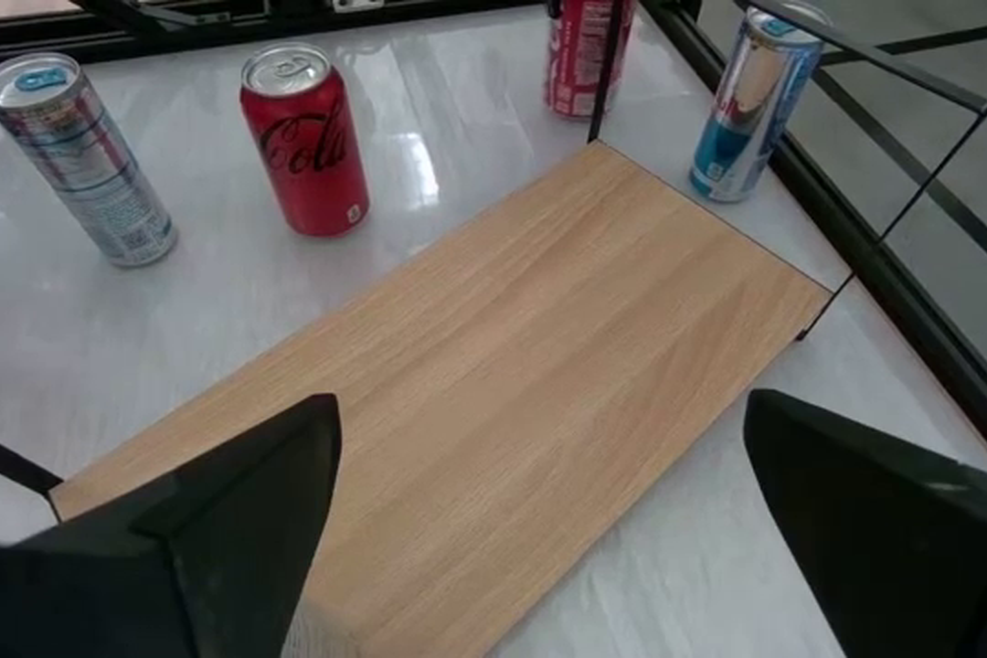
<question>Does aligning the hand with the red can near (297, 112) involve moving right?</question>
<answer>no</answer>
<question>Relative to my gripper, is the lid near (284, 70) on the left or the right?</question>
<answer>left</answer>
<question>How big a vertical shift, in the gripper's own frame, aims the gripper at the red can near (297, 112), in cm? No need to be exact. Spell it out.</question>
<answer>up: five centimetres</answer>
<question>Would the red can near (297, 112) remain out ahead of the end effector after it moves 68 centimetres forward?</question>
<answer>no</answer>
